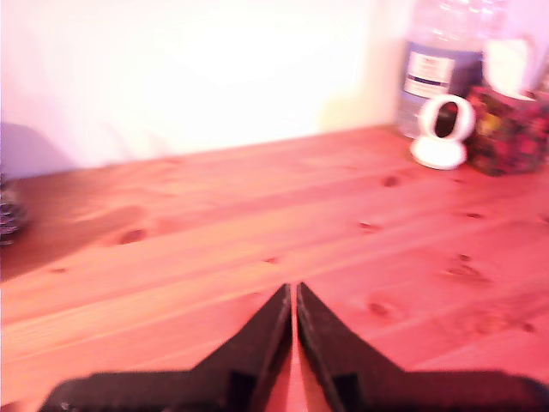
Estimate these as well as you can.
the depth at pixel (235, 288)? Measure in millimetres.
Pixel (235, 288) sits about 432 mm away.
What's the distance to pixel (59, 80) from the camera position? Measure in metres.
0.573 m, roughly.
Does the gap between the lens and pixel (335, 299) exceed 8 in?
yes
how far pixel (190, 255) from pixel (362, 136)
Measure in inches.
approx 17.9 in
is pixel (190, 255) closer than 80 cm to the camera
yes
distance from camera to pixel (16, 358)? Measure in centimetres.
35.8 cm, roughly.
